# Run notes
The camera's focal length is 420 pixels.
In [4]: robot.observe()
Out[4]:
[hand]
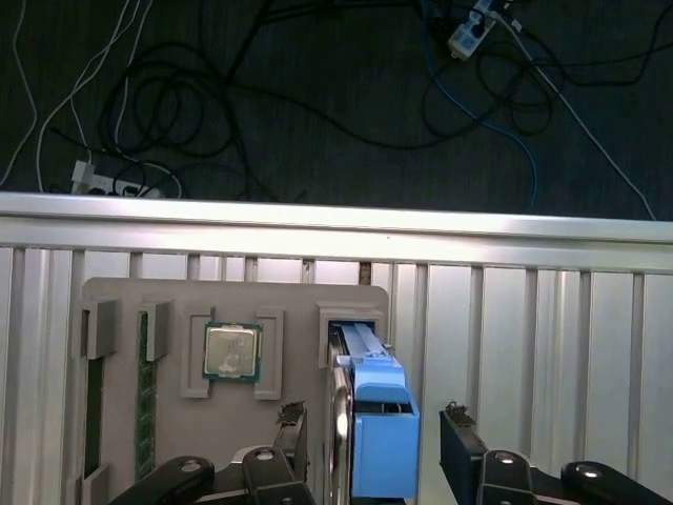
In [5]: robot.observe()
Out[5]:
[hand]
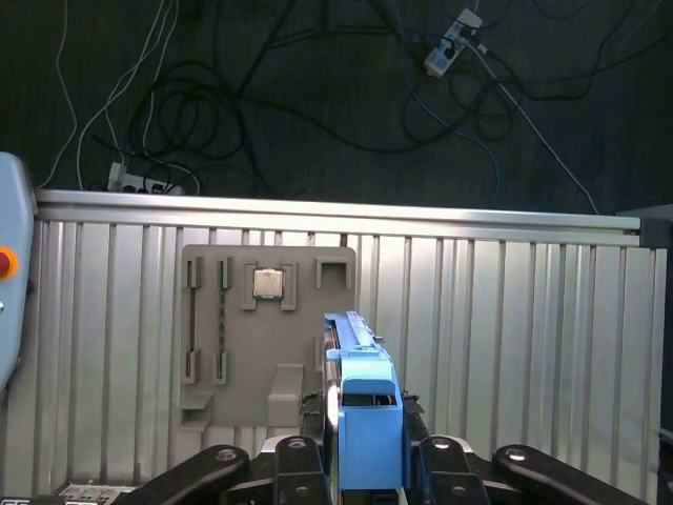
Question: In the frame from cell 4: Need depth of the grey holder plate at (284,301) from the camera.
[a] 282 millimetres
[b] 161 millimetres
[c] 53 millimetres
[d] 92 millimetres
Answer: [a] 282 millimetres

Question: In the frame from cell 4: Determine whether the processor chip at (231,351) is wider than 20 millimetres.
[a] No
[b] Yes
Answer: [b] Yes

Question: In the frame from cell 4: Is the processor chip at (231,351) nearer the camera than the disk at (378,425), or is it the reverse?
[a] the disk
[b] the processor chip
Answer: [a] the disk

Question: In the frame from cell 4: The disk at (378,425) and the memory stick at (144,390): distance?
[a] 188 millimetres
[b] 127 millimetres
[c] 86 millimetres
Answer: [a] 188 millimetres

